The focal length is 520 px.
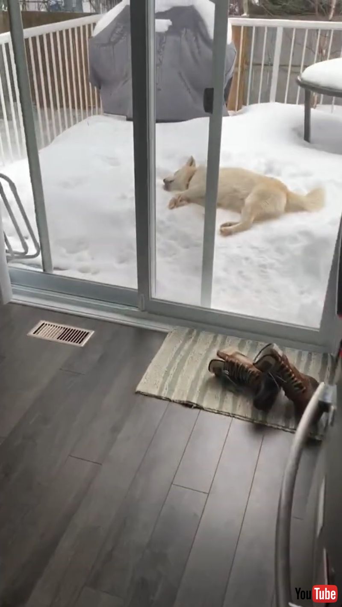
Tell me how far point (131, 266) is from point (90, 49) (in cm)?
96

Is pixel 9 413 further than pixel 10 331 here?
No

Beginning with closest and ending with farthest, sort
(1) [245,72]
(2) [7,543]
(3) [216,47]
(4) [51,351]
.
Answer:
1. (2) [7,543]
2. (3) [216,47]
3. (4) [51,351]
4. (1) [245,72]

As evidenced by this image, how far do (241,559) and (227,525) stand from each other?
101mm

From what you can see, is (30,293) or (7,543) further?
(30,293)

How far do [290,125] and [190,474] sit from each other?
198 centimetres

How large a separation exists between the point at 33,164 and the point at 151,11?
2.62 feet

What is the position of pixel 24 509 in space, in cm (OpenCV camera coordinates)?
(-42, 58, 146)

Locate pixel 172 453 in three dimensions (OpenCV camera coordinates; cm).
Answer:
(0, 48, 165)

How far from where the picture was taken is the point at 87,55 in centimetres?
208

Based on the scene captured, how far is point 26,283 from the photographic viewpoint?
2484 mm

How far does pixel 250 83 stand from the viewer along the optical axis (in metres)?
2.56

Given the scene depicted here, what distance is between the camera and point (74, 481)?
1554mm

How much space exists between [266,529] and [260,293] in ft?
3.96

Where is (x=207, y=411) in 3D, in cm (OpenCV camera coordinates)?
(13, 38, 182)

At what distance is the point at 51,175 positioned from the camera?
255 cm

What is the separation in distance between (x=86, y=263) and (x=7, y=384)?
83 centimetres

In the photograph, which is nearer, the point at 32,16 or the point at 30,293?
the point at 32,16

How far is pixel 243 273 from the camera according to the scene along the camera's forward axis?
2545 mm

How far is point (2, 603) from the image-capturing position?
124cm

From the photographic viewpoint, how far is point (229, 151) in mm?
2979

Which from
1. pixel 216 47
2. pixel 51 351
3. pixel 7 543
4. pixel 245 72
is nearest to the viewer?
pixel 7 543

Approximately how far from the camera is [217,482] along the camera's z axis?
155cm
